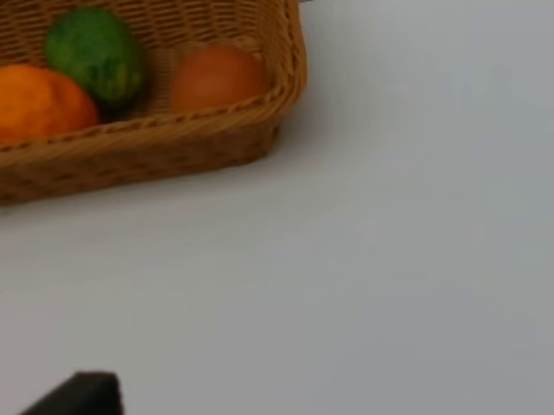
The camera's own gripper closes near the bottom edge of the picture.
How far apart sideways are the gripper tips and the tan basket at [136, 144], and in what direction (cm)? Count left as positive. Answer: 15.2
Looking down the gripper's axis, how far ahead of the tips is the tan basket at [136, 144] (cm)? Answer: 35.9
